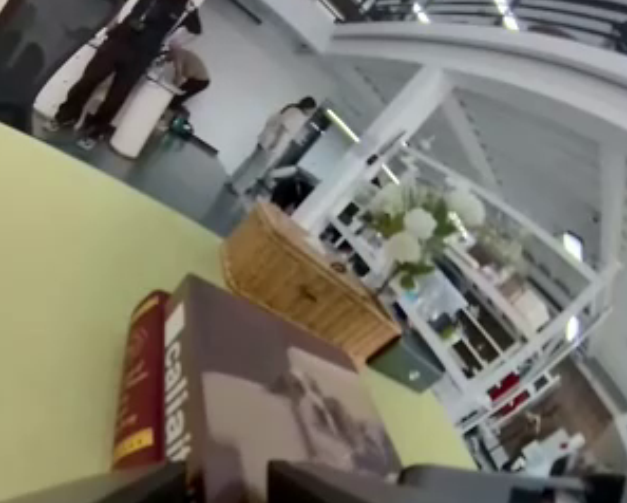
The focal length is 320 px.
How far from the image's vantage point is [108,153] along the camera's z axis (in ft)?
7.626

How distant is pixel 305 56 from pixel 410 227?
6.000 meters

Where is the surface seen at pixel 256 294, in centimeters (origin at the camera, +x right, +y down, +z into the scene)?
(-7.2, 5.5, 40.4)

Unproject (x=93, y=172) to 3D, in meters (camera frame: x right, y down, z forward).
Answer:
(-0.279, -0.116, 0.353)

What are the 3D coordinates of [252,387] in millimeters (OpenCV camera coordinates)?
(-24, 58, 125)

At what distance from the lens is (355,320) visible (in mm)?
486

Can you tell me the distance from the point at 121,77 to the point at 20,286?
2.568m

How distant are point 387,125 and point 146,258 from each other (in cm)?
289.9

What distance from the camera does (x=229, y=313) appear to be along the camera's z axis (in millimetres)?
150

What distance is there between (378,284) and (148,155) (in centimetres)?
326.6

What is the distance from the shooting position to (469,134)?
3.775 meters

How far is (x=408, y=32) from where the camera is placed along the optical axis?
310.8cm

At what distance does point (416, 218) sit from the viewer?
16.01 inches

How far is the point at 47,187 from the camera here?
0.846 ft

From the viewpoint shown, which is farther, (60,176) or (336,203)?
(336,203)

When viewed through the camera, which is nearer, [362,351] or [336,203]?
[362,351]

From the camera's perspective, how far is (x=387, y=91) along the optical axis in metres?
4.775

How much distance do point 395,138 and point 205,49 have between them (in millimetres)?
3691

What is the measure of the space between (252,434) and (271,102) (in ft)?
20.501

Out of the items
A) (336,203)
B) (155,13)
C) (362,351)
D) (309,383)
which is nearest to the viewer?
(309,383)

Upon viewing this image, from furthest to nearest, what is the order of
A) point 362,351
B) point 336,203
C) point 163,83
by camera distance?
point 336,203
point 163,83
point 362,351

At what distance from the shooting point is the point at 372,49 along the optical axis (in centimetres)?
359.3

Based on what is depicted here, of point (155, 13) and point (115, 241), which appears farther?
point (155, 13)
